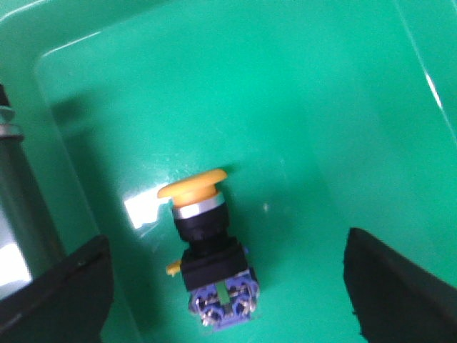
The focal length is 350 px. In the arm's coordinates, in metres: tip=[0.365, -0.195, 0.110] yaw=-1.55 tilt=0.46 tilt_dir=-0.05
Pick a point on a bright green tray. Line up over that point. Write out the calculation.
Bright green tray: at (323, 103)
Spot straight below the gripper: (229, 236)
Offset right in the image ≈ 0.062 m
Offset up in the image ≈ 0.079 m
Image right, in the arm's axes = (cos(yaw), sin(yaw)) = (cos(-1.55), sin(-1.55)) = (0.021, -1.000)
Image up, in the arm's axes = (-sin(yaw), cos(yaw)) = (1.000, 0.021)
Move = offset right · image right + offset up · image up = 0.062 · (0.021, -1.000) + 0.079 · (1.000, 0.021) = (0.080, -0.060) m
Goal = tip + move = (0.365, -0.195) + (0.080, -0.060) = (0.445, -0.255) m
Distance to move = √(0.080² + (-0.060)²) = 0.100 m
Lined up before moving (within 0.02 m)? 0.100 ≥ 0.02, so no
